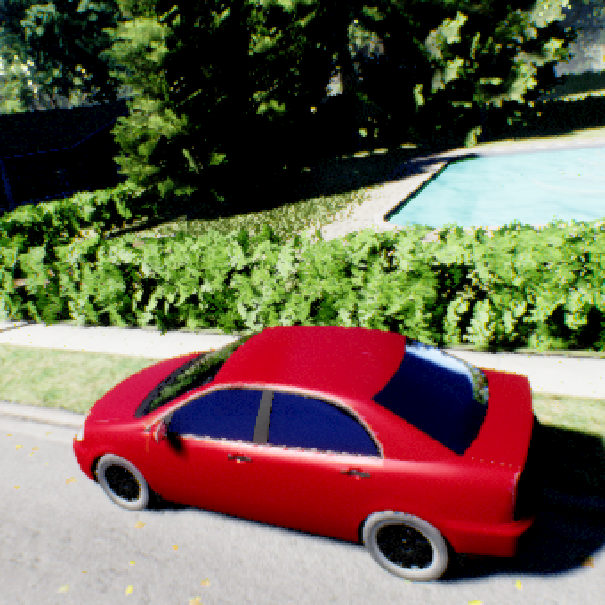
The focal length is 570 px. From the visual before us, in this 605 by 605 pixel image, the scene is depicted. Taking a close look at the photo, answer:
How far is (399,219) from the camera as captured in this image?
22136mm

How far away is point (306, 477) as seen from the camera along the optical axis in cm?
503

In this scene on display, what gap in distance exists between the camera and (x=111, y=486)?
20.3ft

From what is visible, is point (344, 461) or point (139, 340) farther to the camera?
point (139, 340)

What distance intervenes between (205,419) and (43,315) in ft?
26.6

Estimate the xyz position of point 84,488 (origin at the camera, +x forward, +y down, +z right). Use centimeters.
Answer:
(663, 219, -260)

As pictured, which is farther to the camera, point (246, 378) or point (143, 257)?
point (143, 257)

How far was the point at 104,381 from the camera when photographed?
910 centimetres

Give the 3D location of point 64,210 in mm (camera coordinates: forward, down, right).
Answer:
(19935, -3354, -8714)

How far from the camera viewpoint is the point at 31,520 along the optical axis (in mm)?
6150

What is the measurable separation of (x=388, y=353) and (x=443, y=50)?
113 ft

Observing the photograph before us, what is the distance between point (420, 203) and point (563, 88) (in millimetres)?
67435

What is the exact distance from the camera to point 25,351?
1075 centimetres

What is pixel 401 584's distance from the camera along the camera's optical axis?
5011mm

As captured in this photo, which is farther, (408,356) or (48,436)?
(48,436)

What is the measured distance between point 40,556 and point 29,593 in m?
0.48

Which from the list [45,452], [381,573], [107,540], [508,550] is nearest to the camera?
[508,550]

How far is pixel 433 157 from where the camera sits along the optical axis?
1373 inches

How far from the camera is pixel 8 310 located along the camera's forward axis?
1385cm

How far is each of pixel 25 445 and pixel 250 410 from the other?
4224 mm

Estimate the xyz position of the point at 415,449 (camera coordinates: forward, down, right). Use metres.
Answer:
(4.71, 1.16, 0.88)

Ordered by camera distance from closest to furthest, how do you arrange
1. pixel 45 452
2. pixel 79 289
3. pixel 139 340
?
1. pixel 45 452
2. pixel 139 340
3. pixel 79 289

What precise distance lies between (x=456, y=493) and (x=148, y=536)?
10.3 ft
